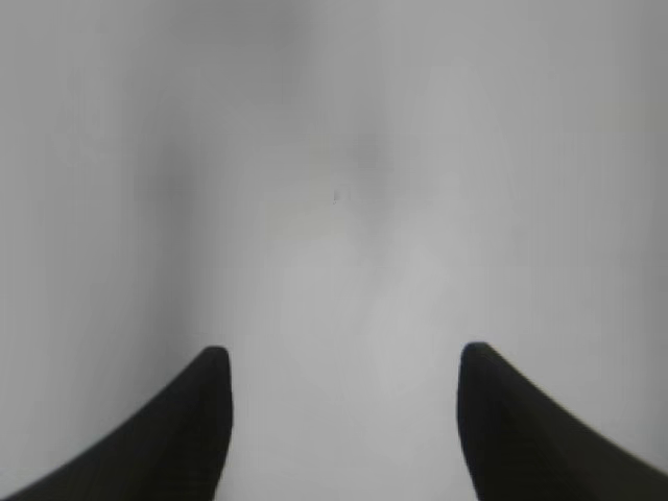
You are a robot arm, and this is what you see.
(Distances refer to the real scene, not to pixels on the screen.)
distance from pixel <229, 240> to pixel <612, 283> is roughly 21.3 centimetres
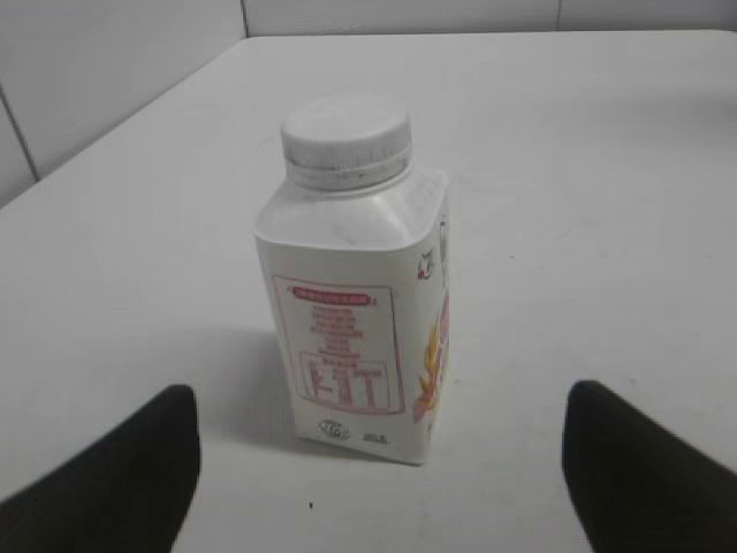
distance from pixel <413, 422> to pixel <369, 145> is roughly 10.3 centimetres
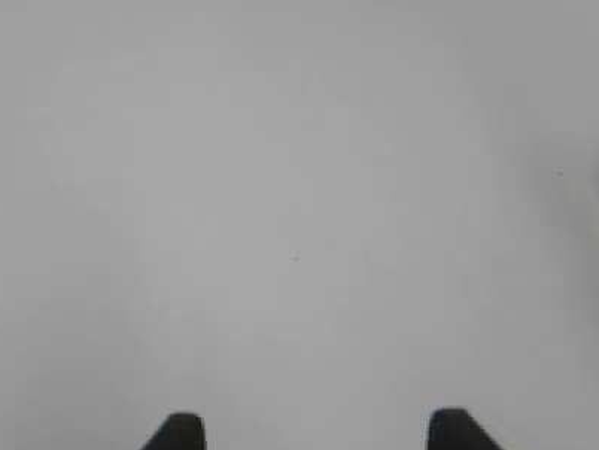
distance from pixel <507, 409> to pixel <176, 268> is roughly 19.6 centimetres
